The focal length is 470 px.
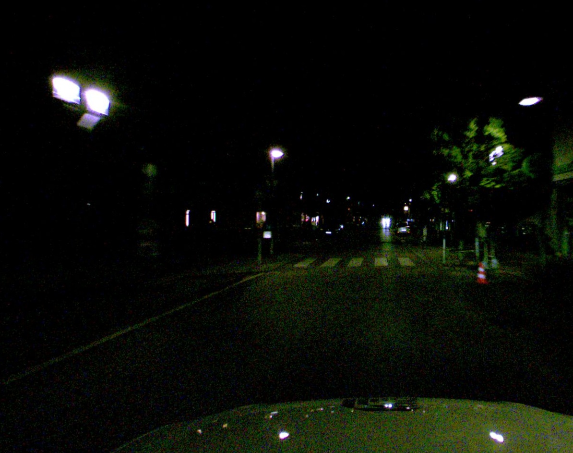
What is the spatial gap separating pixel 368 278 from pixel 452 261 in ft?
20.4

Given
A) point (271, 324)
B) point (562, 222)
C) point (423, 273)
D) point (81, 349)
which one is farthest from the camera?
point (562, 222)

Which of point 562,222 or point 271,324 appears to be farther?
point 562,222

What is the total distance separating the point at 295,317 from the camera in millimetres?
7889

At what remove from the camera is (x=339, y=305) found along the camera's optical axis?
8.89 metres

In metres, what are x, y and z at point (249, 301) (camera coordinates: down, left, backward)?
(1.50, 0.73, -9.76)

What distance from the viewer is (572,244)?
17.4 meters

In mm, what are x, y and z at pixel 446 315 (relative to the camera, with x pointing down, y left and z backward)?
(1469, -2618, -7396)

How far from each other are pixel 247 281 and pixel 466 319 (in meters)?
7.22

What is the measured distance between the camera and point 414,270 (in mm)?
14556

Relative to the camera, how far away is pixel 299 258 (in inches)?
830

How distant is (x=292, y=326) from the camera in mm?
7183

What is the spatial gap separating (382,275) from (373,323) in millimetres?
6632

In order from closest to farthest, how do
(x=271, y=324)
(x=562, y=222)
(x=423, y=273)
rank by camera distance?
(x=271, y=324)
(x=423, y=273)
(x=562, y=222)

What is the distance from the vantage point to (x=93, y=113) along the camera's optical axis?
1154 centimetres

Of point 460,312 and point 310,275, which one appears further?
point 310,275

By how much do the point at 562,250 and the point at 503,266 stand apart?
5065 mm

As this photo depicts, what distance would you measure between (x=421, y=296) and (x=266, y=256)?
1392cm

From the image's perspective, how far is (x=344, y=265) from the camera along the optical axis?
17.5m

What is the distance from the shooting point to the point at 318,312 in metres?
8.28

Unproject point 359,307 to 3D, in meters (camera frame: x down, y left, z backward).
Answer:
(1.49, -1.35, -8.65)

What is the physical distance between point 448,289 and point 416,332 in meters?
4.22

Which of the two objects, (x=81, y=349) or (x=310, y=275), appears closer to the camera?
(x=81, y=349)
